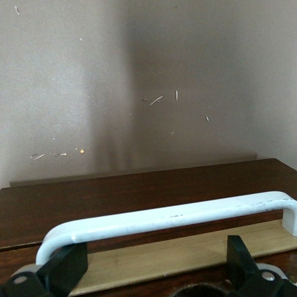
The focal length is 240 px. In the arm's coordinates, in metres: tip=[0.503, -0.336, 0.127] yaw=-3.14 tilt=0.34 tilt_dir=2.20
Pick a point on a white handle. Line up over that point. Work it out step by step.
White handle: pixel (169, 217)
Spot straight below the gripper: (155, 241)
Gap right in the image ≈ 0.006 m
Gap up in the image ≈ 0.032 m
Image right, in the arm's axes = (cos(yaw), sin(yaw)) = (cos(-3.14), sin(-3.14)) = (-1.000, -0.002)
Image up, in the arm's axes = (-sin(yaw), cos(yaw)) = (0.002, -1.000)
Move = gap right × image right + gap up × image up = 0.006 × (-1.000, -0.002) + 0.032 × (0.002, -1.000) = (-0.006, -0.032) m
Target = tip + move = (0.503, -0.336) + (-0.006, -0.032) = (0.497, -0.368) m
Length of the move = √((-0.006)² + (-0.032)²) = 0.033 m
Already lined up (within 0.02 m)? 0.033 ≥ 0.02, so no
